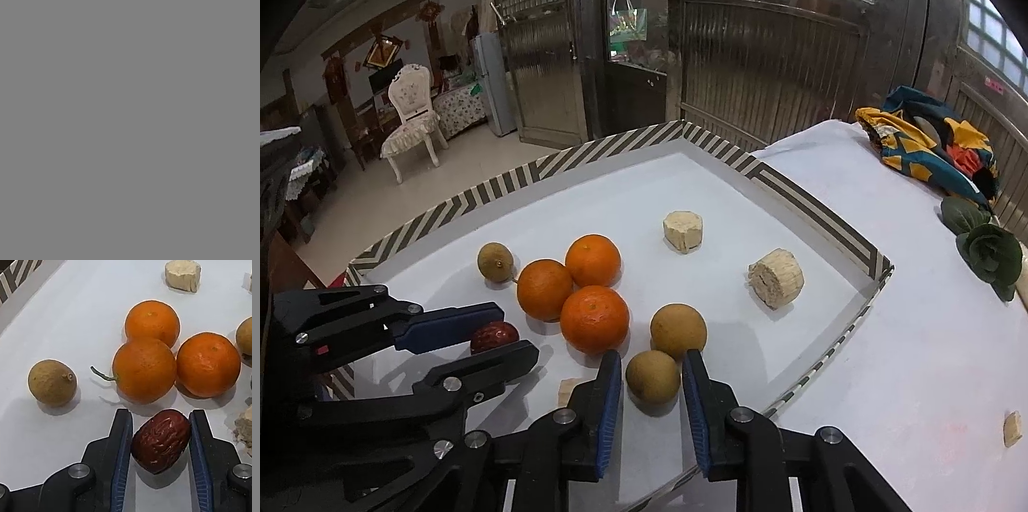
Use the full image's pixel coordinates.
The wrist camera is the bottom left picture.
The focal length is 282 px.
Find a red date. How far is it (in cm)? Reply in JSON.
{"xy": [161, 441], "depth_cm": 10.7}
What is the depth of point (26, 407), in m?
0.14
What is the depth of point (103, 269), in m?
0.22
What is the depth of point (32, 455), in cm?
12.6
